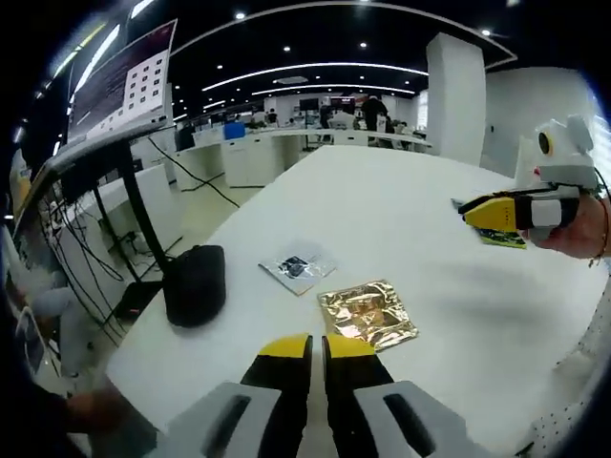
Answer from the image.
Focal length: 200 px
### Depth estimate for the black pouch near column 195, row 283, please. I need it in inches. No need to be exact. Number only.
6

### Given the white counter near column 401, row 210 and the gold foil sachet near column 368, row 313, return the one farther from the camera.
white counter

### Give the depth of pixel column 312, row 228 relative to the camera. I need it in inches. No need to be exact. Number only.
10

